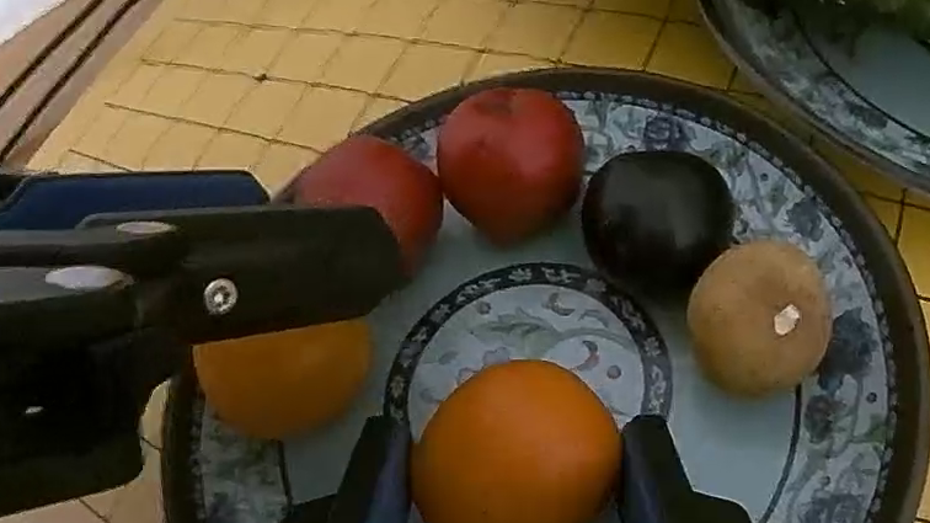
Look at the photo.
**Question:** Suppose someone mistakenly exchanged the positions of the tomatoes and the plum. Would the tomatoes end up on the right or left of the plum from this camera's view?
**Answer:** Right

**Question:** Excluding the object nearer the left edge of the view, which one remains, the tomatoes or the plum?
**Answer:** The plum

